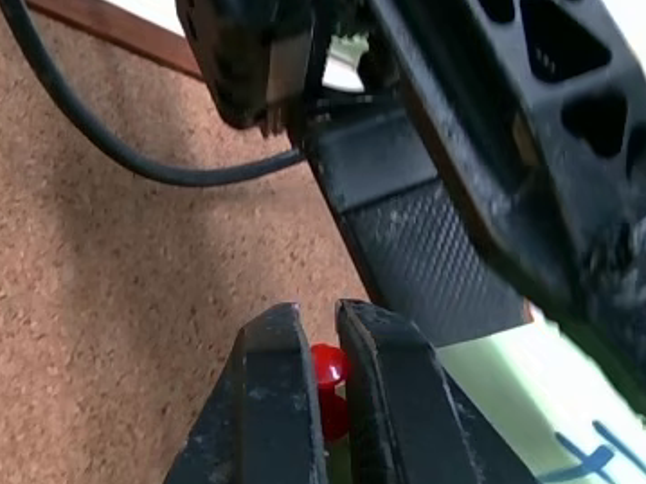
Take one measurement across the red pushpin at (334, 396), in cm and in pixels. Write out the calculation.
Physical size ~ 1.2 cm
Edges: (328, 346), (340, 437)
Size in the image = sqrt((340 - 328)**2 + (437 - 346)**2) = 92 px
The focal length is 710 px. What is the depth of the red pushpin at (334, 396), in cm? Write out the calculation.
Distance = focal length * physical size / size in the image = 710 * 1.2 / 92 = 9.3 cm
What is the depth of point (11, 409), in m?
0.149
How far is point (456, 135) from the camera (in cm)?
9.3
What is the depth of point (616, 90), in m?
0.086
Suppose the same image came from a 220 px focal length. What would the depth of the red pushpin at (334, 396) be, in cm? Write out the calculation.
Distance = focal length * physical size / size in the image = 220 * 1.2 / 92 = 2.9 cm
